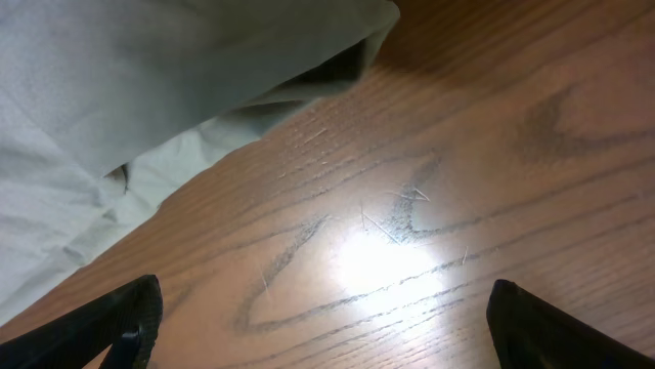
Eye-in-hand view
Q: If the jaws kept going straight ahead, would they pass within 50mm of the cloth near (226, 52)?
A: no
Q: Looking down the gripper's axis, how far ahead of the tips is the cloth?
A: about 68mm
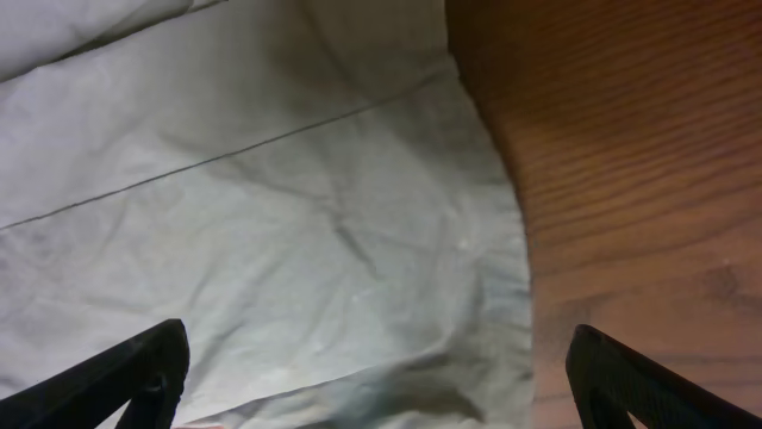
Q: If the jaws kept going straight ahead, would they pass within 30mm of the cloth near (255, 186)?
A: no
Q: Looking down the gripper's axis, how far ahead of the tips is the cloth near (255, 186)?
A: about 106mm
